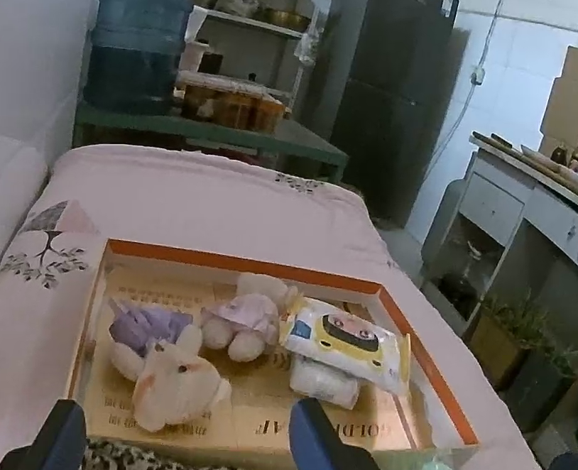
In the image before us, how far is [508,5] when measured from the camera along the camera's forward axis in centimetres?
199.7

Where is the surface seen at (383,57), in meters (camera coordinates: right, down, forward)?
(0.542, -0.954, 2.196)

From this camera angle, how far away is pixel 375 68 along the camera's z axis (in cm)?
221.4

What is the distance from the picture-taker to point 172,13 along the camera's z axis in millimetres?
1060

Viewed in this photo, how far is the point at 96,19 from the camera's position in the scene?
1.020 meters

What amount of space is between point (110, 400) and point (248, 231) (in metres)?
0.358

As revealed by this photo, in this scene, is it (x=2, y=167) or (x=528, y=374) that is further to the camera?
(x=528, y=374)

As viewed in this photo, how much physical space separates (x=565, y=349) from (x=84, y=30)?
1.770m

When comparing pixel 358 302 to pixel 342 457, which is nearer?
pixel 342 457

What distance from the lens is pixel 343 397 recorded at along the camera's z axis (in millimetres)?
315

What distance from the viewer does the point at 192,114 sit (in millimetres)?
1216

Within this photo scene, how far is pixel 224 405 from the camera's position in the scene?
11.28 inches

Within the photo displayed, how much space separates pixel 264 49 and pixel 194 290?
2.270 m

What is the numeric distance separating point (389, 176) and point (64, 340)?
243.5 centimetres

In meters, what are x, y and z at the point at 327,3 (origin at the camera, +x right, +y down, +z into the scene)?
(0.290, -1.352, 2.311)

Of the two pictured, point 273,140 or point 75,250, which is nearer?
point 75,250

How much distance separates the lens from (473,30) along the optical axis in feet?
7.428

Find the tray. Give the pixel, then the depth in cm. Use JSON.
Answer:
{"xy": [424, 364], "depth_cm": 38.3}
